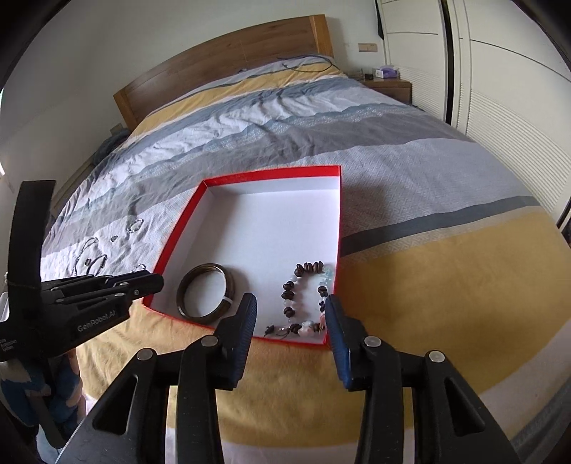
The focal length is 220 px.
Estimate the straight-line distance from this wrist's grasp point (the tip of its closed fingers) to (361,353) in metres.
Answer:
0.067

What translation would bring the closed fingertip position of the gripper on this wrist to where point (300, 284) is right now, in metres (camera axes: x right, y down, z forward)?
(0.008, 0.004, 0.085)

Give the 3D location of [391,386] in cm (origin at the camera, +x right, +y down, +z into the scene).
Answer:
(2.9, 4.1, 4.8)

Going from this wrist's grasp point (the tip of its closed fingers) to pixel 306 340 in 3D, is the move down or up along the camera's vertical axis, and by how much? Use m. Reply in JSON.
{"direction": "down", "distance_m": 0.046}

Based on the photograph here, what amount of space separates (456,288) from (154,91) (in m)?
2.119

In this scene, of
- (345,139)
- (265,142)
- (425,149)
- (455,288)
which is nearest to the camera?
(455,288)

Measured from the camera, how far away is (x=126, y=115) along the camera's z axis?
1.310 metres

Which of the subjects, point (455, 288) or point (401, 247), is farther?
point (401, 247)

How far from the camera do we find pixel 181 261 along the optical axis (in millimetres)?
263

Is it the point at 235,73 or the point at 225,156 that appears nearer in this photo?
the point at 225,156

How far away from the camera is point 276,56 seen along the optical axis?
47.35 inches

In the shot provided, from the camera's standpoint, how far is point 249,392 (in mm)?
153

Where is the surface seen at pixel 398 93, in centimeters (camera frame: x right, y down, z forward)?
(78.0, -108.8, 118.6)

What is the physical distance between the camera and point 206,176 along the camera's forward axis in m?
0.397

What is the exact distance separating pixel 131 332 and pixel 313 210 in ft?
0.938

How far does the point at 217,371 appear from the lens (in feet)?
0.203

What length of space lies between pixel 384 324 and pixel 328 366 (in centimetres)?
5.9

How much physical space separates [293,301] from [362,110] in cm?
52.1

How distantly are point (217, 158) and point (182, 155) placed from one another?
189mm

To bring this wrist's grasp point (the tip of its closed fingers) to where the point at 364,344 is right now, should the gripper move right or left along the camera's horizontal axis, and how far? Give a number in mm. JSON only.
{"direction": "right", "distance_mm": 25}

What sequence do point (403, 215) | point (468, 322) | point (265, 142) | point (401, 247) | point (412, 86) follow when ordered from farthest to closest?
point (412, 86)
point (265, 142)
point (403, 215)
point (401, 247)
point (468, 322)

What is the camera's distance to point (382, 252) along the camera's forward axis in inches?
8.24

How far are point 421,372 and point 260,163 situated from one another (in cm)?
38.0

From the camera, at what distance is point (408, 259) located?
0.197 m

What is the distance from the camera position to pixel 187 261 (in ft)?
0.874

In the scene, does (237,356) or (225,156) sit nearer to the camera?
(237,356)

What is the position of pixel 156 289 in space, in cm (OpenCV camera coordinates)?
(-12.3, 4.2, 17.2)
